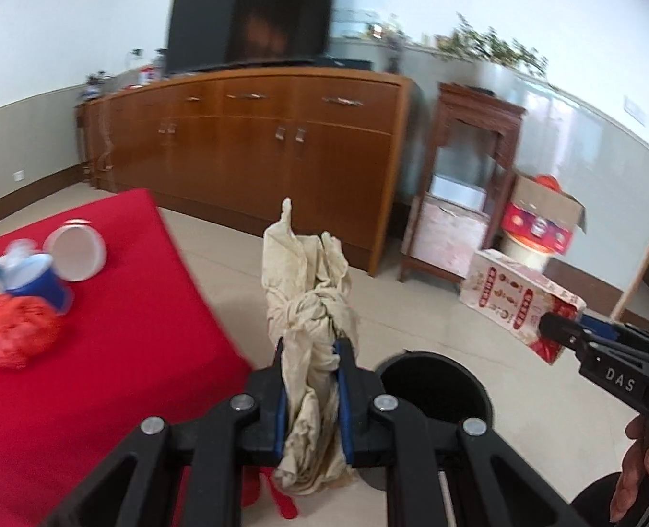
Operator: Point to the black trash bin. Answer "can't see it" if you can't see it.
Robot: (436, 388)
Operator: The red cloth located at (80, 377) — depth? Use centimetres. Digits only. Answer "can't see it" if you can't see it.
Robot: 16.2
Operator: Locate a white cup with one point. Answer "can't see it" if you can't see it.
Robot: (76, 258)
